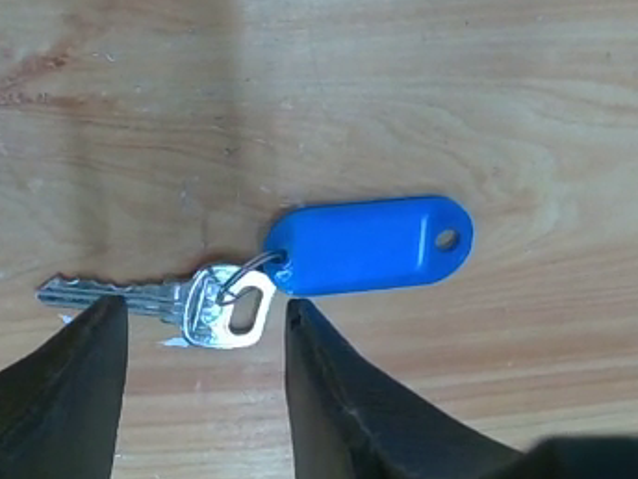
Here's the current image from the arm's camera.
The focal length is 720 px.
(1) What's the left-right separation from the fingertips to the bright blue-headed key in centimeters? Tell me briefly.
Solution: 4.3 centimetres to the right or so.
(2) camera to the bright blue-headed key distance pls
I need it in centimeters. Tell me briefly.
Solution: About 16.3 centimetres.
